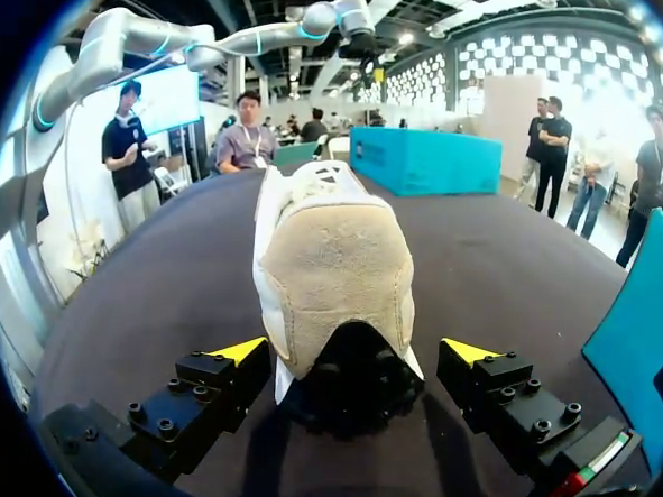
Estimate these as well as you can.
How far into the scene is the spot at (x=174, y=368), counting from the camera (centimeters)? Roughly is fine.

14

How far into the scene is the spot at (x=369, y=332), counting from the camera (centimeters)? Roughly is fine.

8

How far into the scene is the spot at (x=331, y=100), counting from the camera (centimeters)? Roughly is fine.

611

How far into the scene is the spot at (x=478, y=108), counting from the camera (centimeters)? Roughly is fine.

407

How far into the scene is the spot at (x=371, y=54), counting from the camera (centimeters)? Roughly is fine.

52

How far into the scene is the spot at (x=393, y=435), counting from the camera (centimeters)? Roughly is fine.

10

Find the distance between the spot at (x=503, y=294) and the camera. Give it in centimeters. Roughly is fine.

19

